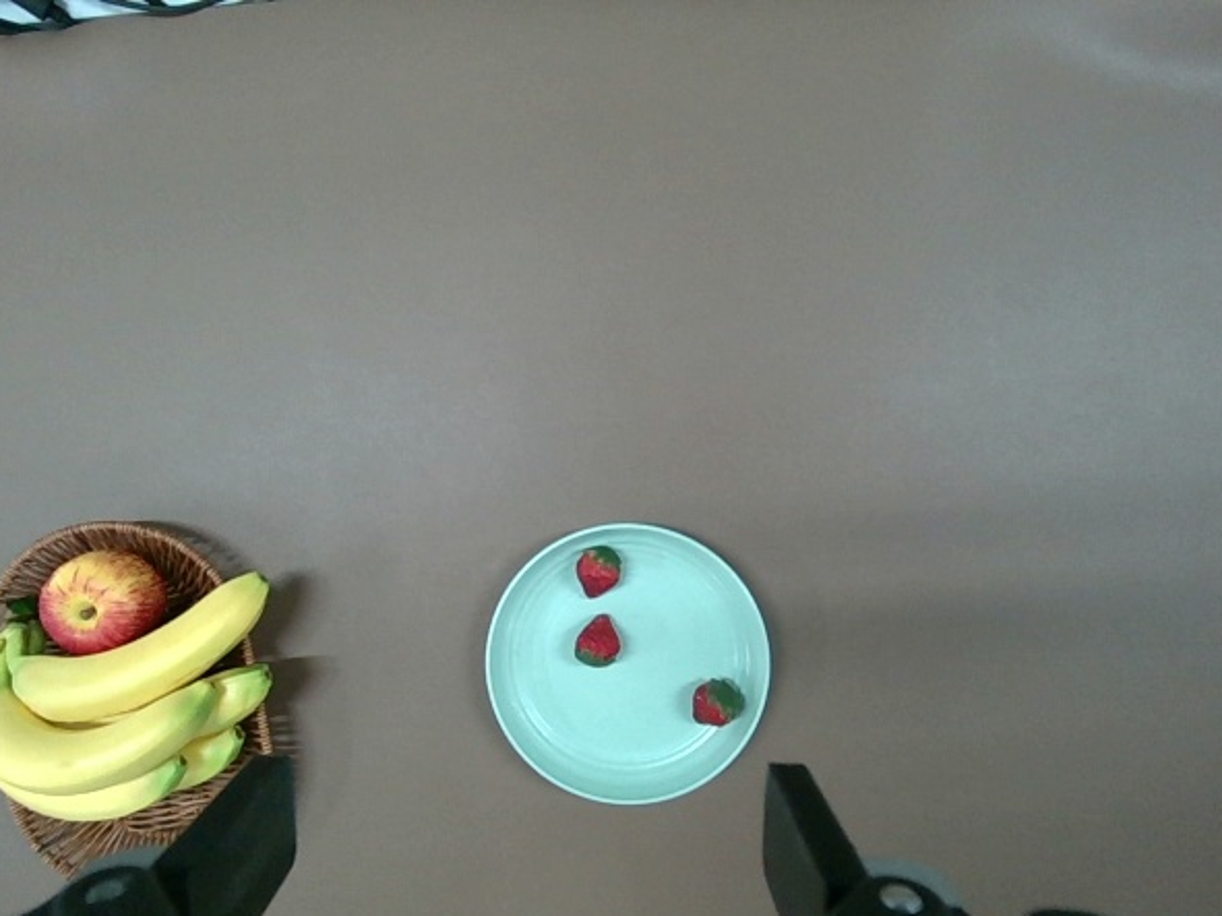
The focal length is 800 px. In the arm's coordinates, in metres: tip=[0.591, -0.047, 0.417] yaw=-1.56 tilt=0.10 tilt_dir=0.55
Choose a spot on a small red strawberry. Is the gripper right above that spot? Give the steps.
Small red strawberry: pixel (720, 701)
Where the gripper would land: (597, 592)
Offset right in the image ≈ 0.084 m
Offset up in the image ≈ -0.076 m
Image right, in the arm's axes = (cos(yaw), sin(yaw)) = (cos(-1.56), sin(-1.56)) = (0.011, -1.000)
Image up, in the arm's axes = (-sin(yaw), cos(yaw)) = (1.000, 0.011)
Move = offset right × image right + offset up × image up = 0.084 × (0.011, -1.000) + (-0.076) × (1.000, 0.011) = (-0.075, -0.085) m
New position = tip + move = (0.591, -0.047) + (-0.075, -0.085) = (0.516, -0.132) m
Length of the move = √((-0.075)² + (-0.085)²) = 0.113 m
Lined up (within 0.02 m)? 0.113 ≥ 0.02, so no
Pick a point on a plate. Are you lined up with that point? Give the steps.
Plate: pixel (613, 735)
Where the gripper would land: (597, 592)
Offset right in the image ≈ 0.009 m
Offset up in the image ≈ -0.106 m
Image right, in the arm's axes = (cos(yaw), sin(yaw)) = (cos(-1.56), sin(-1.56)) = (0.011, -1.000)
Image up, in the arm's axes = (-sin(yaw), cos(yaw)) = (1.000, 0.011)
Move = offset right × image right + offset up × image up = 0.009 × (0.011, -1.000) + (-0.106) × (1.000, 0.011) = (-0.106, -0.010) m
New position = tip + move = (0.591, -0.047) + (-0.106, -0.010) = (0.485, -0.057) m
Length of the move = √((-0.106)² + (-0.010)²) = 0.106 m
Lined up (within 0.02 m)? 0.106 ≥ 0.02, so no
